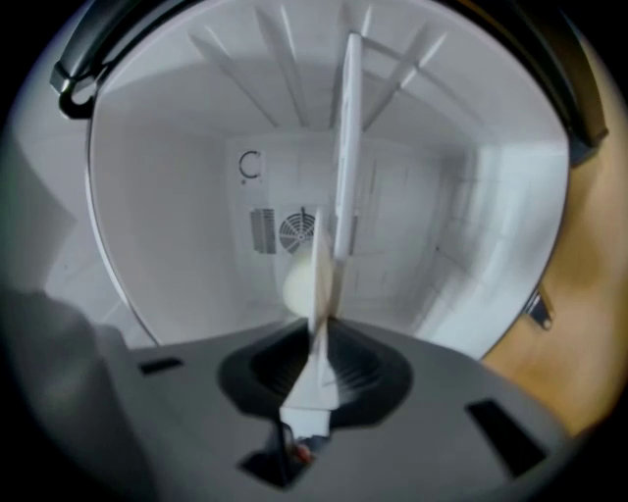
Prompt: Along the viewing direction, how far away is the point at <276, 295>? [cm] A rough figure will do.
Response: Depth: 31 centimeters.

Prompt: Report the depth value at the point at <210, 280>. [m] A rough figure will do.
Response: I'd say 0.20 meters.

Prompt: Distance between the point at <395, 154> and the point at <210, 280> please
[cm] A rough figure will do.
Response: It's about 35 centimeters.

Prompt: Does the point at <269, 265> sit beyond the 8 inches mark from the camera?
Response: Yes.

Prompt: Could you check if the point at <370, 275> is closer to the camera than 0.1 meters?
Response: No.

